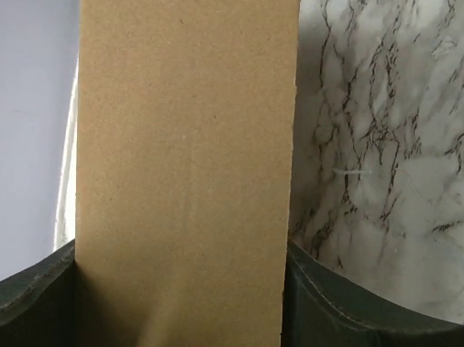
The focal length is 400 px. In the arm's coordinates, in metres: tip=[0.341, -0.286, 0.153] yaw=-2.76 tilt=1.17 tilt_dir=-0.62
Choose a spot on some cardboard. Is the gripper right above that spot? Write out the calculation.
Cardboard: at (186, 89)
Spot straight below the gripper: (362, 224)
Offset right in the image ≈ 0.039 m (measured in the arm's xy plane; from this camera angle, the point appears left of the landing spot)
Offset up in the image ≈ 0.044 m
Image right, in the arm's axes = (cos(yaw), sin(yaw)) = (cos(-2.76), sin(-2.76)) = (-0.928, -0.372)
Image up, in the arm's axes = (-sin(yaw), cos(yaw)) = (0.372, -0.928)
Move = offset right × image right + offset up × image up = 0.039 × (-0.928, -0.372) + 0.044 × (0.372, -0.928) = (-0.020, -0.055) m
Target = tip + move = (0.341, -0.286) + (-0.020, -0.055) = (0.321, -0.341) m
Distance to move = √((-0.020)² + (-0.055)²) = 0.059 m
Lined up (within 0.02 m)? 0.059 ≥ 0.02, so no
